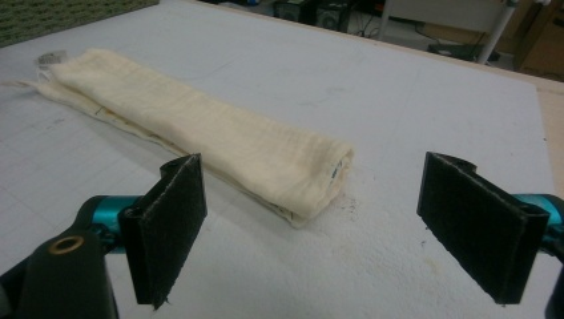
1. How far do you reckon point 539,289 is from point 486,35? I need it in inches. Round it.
92 in
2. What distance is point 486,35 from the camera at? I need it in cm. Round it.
192 cm
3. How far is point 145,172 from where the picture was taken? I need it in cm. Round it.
21 cm
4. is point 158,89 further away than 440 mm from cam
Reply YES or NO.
NO
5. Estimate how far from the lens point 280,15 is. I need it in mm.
1629 mm
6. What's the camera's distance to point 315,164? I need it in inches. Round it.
8 in
